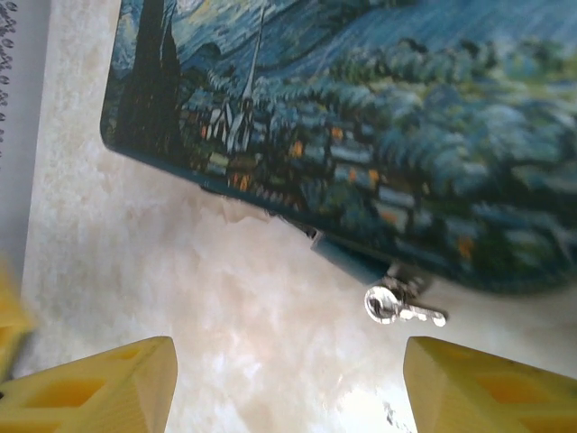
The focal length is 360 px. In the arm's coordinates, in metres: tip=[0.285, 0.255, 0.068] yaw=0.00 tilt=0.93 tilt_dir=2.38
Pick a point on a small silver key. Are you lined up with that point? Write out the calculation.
Small silver key: pixel (404, 308)
Where the gripper would land if lowered straight down: (395, 327)
Offset right in the image ≈ 0.004 m
Offset up in the image ≈ 0.008 m
Image right, in the arm's axes = (cos(yaw), sin(yaw)) = (cos(0.00), sin(0.00)) = (1.000, 0.000)
Image up, in the arm's axes = (-sin(yaw), cos(yaw)) = (0.000, 1.000)
Move = offset right * image right + offset up * image up = 0.004 * (1.000, 0.000) + 0.008 * (0.000, 1.000) = (0.004, 0.008) m
Target = tip + move = (0.285, 0.255) + (0.004, 0.008) = (0.289, 0.263) m
Length of the move = sqrt(0.004^2 + 0.008^2) = 0.009 m
Lined up (within 0.02 m)? 0.009 < 0.02, so yes
